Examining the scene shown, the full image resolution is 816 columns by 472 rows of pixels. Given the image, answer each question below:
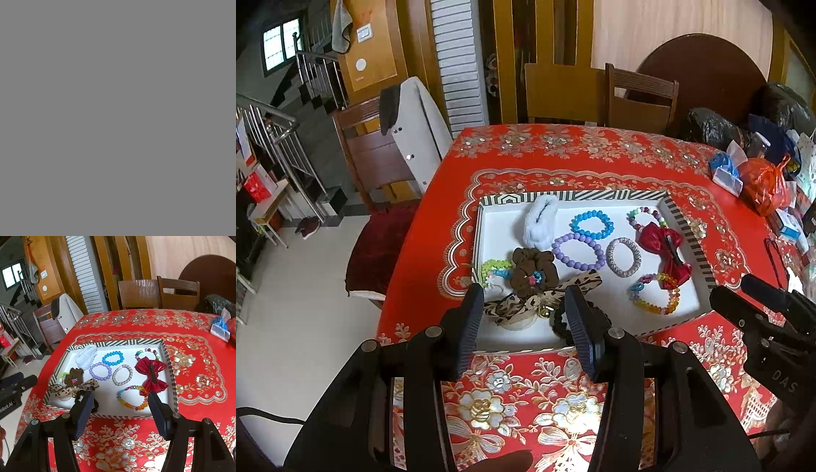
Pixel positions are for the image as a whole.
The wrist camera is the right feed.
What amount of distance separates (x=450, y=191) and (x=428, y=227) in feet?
0.298

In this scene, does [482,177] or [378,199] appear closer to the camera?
[482,177]

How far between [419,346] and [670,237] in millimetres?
350

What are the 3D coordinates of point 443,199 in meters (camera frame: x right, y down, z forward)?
(-0.148, -0.070, 0.390)

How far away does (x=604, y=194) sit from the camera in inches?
13.39

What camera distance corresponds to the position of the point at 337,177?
4.997 feet

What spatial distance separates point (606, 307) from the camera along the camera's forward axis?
255 mm

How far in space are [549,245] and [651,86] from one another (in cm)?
95.6

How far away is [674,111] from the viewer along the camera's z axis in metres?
0.777

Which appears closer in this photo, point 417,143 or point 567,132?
point 567,132

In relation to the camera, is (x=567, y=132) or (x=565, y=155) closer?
(x=565, y=155)

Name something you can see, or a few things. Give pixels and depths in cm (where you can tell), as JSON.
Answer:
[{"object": "striped tray", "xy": [686, 234], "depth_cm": 29.2}, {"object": "leopard-print bow", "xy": [543, 294], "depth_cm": 25.0}, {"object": "purple bead bracelet", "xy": [578, 250]}, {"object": "white fluffy scrunchie", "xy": [540, 220], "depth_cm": 28.4}, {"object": "blue bead bracelet", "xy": [592, 224]}, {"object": "silver bracelet", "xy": [623, 257]}]

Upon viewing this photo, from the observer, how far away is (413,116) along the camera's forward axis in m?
0.655

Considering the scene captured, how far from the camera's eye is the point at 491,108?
3.578ft

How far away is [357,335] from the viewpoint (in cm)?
89.5

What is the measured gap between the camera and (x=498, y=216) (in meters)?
0.351

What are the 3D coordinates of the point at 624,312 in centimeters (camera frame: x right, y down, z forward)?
(12.6, 9.4, 24.8)

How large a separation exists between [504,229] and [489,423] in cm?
26.5
